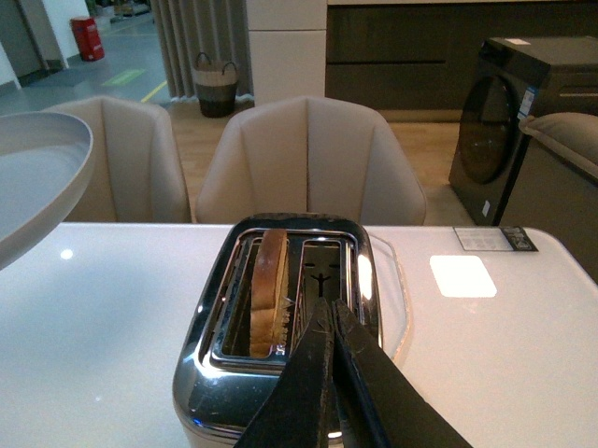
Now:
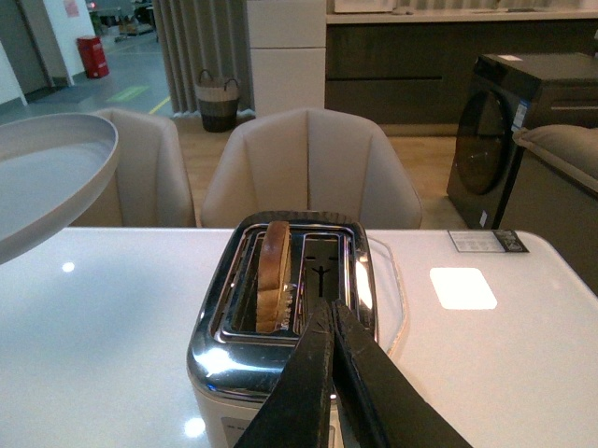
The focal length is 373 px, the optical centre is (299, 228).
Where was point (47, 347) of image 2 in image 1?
[33, 353]
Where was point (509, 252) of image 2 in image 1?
[517, 251]
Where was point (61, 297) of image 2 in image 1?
[48, 298]
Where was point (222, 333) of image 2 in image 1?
[212, 357]
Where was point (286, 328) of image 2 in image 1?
[282, 352]
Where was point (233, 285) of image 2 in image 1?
[225, 299]
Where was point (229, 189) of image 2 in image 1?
[225, 182]
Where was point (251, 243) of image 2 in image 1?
[246, 250]
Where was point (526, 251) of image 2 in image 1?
[535, 250]
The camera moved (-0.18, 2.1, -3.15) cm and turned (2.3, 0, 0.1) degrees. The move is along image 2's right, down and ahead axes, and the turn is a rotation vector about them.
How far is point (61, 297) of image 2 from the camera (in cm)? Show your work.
Same point in image 1: (48, 298)
Lens distortion: small
With the camera's turn undone = (48, 298) rotated by (-2.3, 0, -0.1) degrees = (46, 314)
Parallax in y = 314 - 297 = 17 px
Pixels from centre = 314 - 228 = 86 px
Depth = (focal length * move down - pixels from centre * move ahead) / parallax = (373 * 2.1 - 86 * (-3.15)) / 17 = (783.3 - (-270.9)) / 17 = 1054.2 / 17 = 62.0 cm
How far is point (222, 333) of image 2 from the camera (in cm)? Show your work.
Same point in image 1: (212, 357)
Lens distortion: small
With the camera's turn undone = (212, 357) rotated by (-2.3, 0, -0.1) degrees = (211, 374)
Parallax in y = 374 - 333 = 41 px
Pixels from centre = 374 - 228 = 146 px
Depth = (focal length * move down - pixels from centre * move ahead) / parallax = (373 * 2.1 - 146 * (-3.15)) / 41 = (783.3 - (-459.9)) / 41 = 1243.2 / 41 = 30.3 cm
